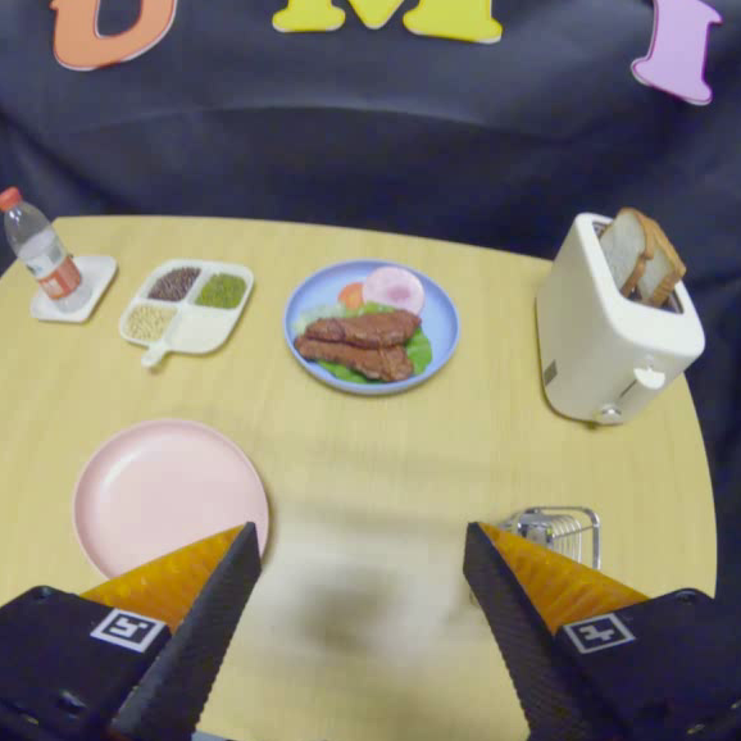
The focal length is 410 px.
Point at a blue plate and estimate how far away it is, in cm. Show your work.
Position in the image: (318, 292)
Endpoints: (282, 326), (458, 326)
Size in the image = 458 - 282 = 176 px
Physical size ~ 21.0 cm
Distance from the camera = focal length * physical size / size in the image = 410 * 21.0 / 176 = 48.9 cm
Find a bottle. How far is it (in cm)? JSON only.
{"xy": [50, 260], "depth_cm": 39.8}
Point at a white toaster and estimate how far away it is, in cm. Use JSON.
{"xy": [619, 344], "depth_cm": 32.4}
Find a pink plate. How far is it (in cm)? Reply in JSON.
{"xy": [169, 487], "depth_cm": 35.5}
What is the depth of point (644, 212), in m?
0.631
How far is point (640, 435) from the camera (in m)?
0.421
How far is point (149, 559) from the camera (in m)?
0.303
